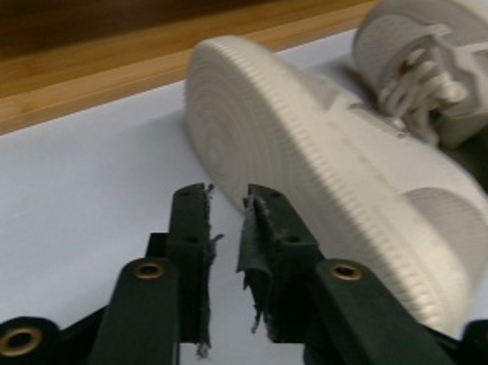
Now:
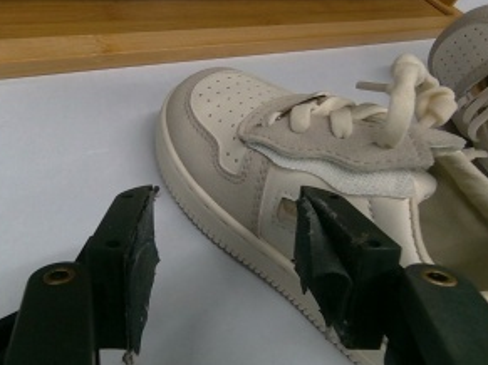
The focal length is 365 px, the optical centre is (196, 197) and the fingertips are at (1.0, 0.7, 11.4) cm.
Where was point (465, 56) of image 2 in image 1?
[381, 47]
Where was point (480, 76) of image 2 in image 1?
[395, 66]
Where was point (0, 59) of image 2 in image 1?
out of view
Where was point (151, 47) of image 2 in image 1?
[71, 97]
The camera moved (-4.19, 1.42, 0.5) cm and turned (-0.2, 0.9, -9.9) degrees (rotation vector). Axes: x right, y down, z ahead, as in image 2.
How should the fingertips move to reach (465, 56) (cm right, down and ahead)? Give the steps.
Same point in image 1: (381, 47)
Lens distortion: small
Corrected for the turn = (381, 47) rotated by (0.2, -0.9, 9.9) degrees = (397, 80)
Parallax in x = 397 − 465 = -68 px
Pixels from centre = 397 − 196 = 201 px
Depth = (focal length × move right − pixels from centre × move ahead) / parallax = (365 × (-4.19) − 201 × 0.5) / (-68) = (-1529.35 − 100.5) / (-68) = -1629.85 / (-68) = 24.0 cm
Right of the camera ≈ 17.9 cm
Down from the camera ≈ -9.5 cm
From the fingertips = (right, down, depth) − fingertips = (17.9, -9.5, 24.0) − (1.0, 0.7, 11.4) = (16.9, -10.2, 12.6) cm
If I closed now, would that point be between the fingertips? no
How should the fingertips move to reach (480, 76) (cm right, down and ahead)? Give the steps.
Same point in image 1: (395, 66)
Lens distortion: small
Corrected for the turn = (395, 66) rotated by (0.2, -0.9, 9.9) degrees = (407, 101)
Parallax in x = 407 − 480 = -73 px
Pixels from centre = 407 − 196 = 211 px
Depth = (focal length × move right − pixels from centre × move ahead) / parallax = (365 × (-4.19) − 211 × 0.5) / (-73) = (-1529.35 − 105.5) / (-73) = -1634.85 / (-73) = 22.4 cm
Right of the camera ≈ 17.6 cm
Down from the camera ≈ -7.6 cm
From the fingertips = (right, down, depth) − fingertips = (17.6, -7.6, 22.4) − (1.0, 0.7, 11.4) = (16.6, -8.3, 11.0) cm
If I closed now, would that point be between the fingertips? no
